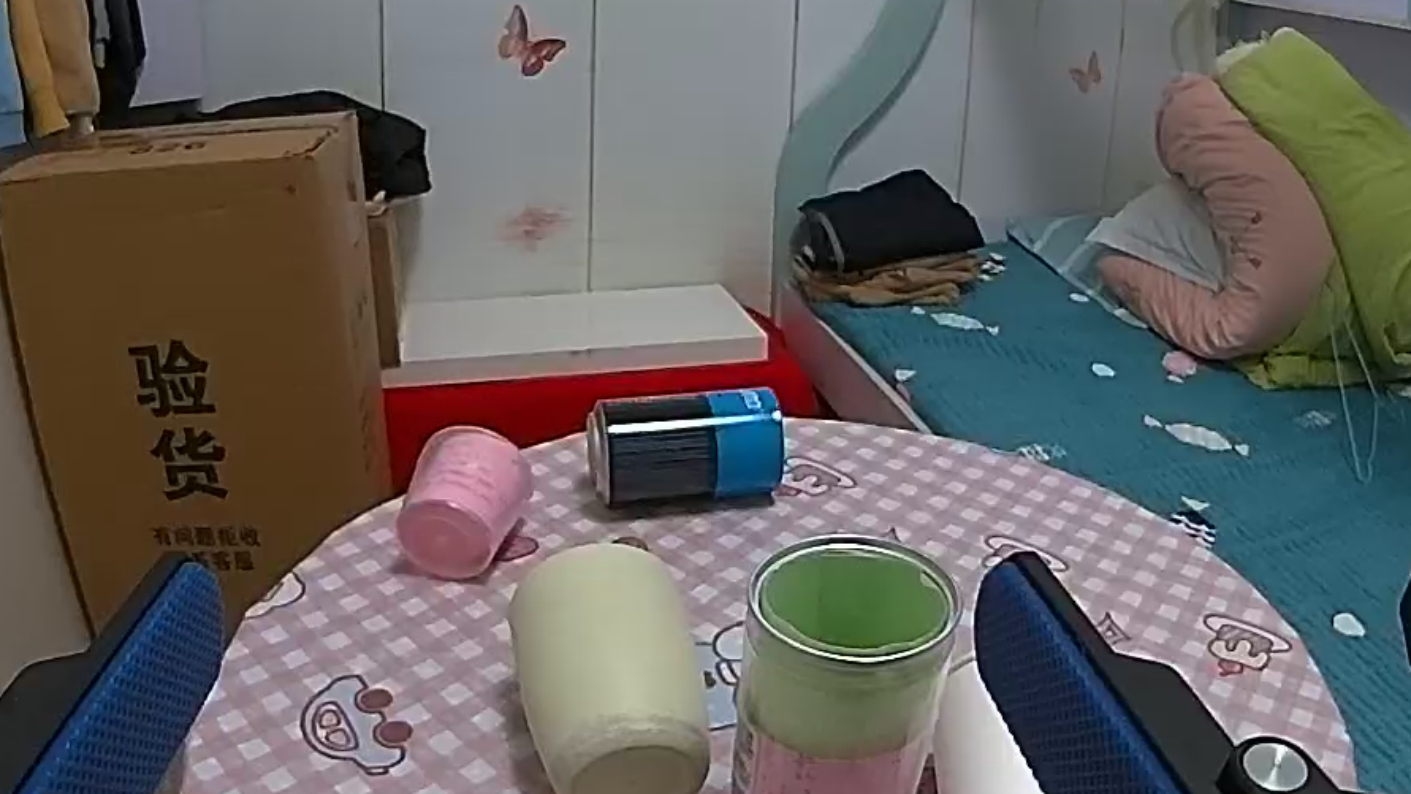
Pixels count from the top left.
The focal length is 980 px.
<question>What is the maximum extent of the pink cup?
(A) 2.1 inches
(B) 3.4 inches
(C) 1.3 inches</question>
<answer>B</answer>
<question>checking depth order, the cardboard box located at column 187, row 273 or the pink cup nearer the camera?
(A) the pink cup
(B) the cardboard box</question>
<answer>A</answer>
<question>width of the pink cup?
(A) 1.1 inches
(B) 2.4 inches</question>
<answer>B</answer>
